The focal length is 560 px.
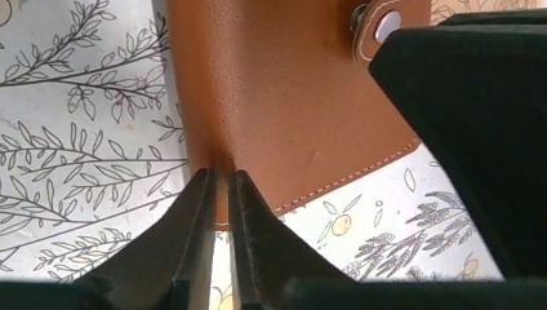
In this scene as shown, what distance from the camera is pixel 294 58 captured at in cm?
15.0

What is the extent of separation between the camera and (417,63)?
109mm

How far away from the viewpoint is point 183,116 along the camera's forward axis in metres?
0.149

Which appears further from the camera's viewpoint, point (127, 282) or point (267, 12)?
point (267, 12)

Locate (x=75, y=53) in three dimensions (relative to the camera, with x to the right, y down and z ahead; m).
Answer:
(-0.049, -0.025, 0.133)

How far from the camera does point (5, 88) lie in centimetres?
12.7

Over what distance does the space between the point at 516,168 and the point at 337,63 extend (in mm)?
70

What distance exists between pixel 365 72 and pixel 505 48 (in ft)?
0.239

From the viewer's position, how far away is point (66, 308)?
3.8 centimetres

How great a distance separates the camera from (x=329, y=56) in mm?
156

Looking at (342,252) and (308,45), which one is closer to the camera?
(308,45)

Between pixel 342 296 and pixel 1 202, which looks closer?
pixel 342 296

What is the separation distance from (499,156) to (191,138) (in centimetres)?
8.0

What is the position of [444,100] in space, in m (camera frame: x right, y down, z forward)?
(0.032, -0.011, 0.107)

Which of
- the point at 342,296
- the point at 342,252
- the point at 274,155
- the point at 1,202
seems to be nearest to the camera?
the point at 342,296

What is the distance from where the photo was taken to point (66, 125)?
139 mm

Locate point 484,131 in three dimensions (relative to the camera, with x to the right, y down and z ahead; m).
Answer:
(0.038, -0.004, 0.103)

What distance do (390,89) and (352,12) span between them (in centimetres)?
4.5

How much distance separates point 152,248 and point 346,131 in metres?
0.095

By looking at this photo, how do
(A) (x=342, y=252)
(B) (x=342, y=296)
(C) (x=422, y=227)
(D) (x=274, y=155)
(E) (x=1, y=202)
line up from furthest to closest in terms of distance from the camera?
(C) (x=422, y=227)
(A) (x=342, y=252)
(D) (x=274, y=155)
(E) (x=1, y=202)
(B) (x=342, y=296)

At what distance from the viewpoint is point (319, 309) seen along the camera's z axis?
0.041 m

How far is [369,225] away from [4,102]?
0.477 ft

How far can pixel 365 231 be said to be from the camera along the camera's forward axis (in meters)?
0.224
